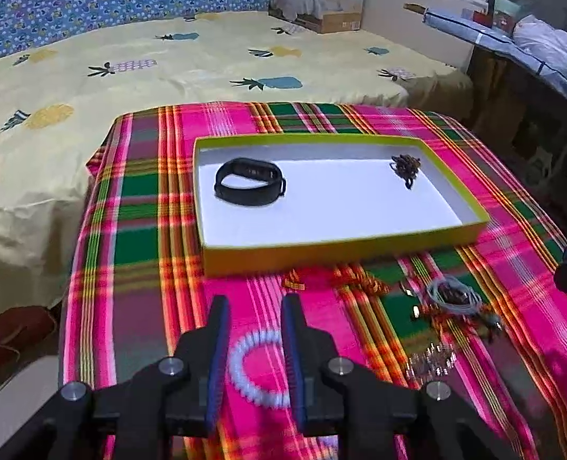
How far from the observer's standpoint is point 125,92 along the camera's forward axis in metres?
0.611

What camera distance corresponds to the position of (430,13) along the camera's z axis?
58.6 cm

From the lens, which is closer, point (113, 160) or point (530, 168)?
point (113, 160)

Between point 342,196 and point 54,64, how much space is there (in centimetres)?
100.0

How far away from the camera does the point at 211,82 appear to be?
68.0cm

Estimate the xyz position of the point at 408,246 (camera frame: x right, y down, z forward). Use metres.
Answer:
(0.109, 0.015, 0.268)

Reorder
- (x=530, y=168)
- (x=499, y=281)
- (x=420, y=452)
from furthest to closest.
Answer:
(x=530, y=168), (x=499, y=281), (x=420, y=452)

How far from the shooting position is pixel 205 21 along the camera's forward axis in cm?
116.6

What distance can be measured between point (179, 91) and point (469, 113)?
1148 mm

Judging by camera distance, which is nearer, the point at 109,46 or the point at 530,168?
the point at 109,46

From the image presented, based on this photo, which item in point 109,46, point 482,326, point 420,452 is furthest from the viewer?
point 109,46

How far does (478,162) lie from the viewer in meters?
0.437

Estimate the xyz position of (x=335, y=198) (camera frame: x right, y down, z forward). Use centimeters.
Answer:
(5.2, -3.1, 32.0)

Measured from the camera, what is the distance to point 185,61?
79.6 centimetres

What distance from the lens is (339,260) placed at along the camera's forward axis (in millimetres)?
254

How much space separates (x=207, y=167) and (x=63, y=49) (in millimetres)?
1028

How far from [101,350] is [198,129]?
0.949 ft

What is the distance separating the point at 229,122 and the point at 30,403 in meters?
0.744

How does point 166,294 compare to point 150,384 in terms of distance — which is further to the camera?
point 166,294

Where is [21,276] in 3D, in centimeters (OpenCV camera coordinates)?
(-40.1, 7.7, 37.6)

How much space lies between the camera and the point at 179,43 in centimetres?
94.0

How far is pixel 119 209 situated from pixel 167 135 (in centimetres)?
13.8

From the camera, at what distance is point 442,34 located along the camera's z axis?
1.115 m
